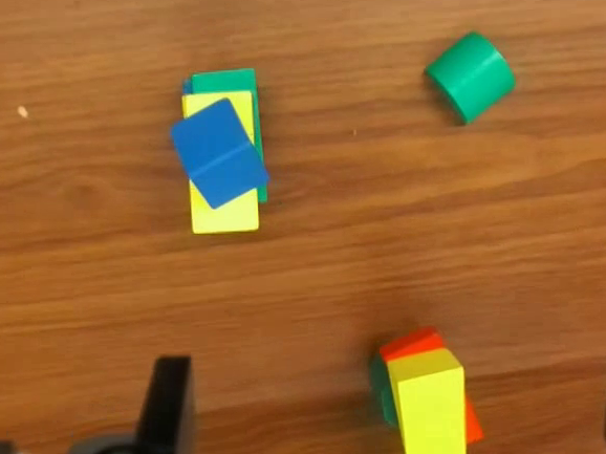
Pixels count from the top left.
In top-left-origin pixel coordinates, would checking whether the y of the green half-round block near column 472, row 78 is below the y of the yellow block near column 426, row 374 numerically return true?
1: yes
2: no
1
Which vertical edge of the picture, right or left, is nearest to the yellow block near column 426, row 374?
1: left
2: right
2
